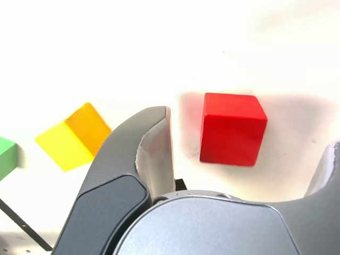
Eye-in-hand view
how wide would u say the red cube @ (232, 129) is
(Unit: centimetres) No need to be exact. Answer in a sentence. I'd put it at 4 centimetres.
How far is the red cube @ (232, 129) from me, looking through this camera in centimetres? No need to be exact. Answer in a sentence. The depth is 14 centimetres.
